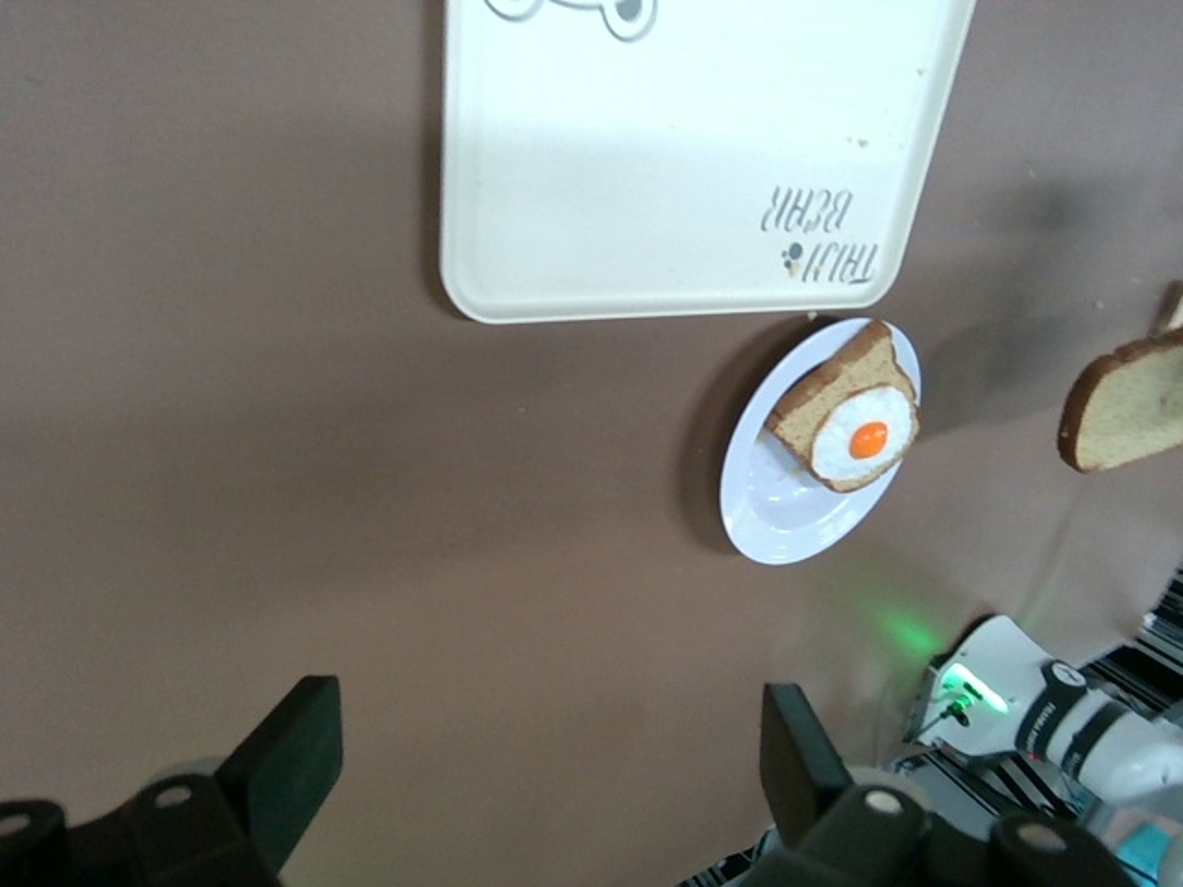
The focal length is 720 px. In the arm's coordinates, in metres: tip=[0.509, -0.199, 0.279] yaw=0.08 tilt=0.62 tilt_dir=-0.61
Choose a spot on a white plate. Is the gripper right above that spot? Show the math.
White plate: at (655, 156)
Spot straight below the gripper: (322, 364)
Gap right in the picture ~ 0.210 m
Gap up in the picture ~ 0.094 m
Picture right, in the arm's axes = (cos(yaw), sin(yaw)) = (cos(0.08), sin(0.08)) = (0.997, 0.080)
Picture up, in the arm's axes = (-sin(yaw), cos(yaw)) = (-0.080, 0.997)
Move = gap right * picture right + gap up * picture up = 0.210 * (0.997, 0.080) + 0.094 * (-0.080, 0.997) = (0.202, 0.111) m
Goal = tip + move = (0.509, -0.199) + (0.202, 0.111) = (0.711, -0.088) m
Distance to move = sqrt(0.202**2 + 0.111**2) = 0.230 m
Lined up (within 0.02 m)? 0.230 >= 0.02, so no
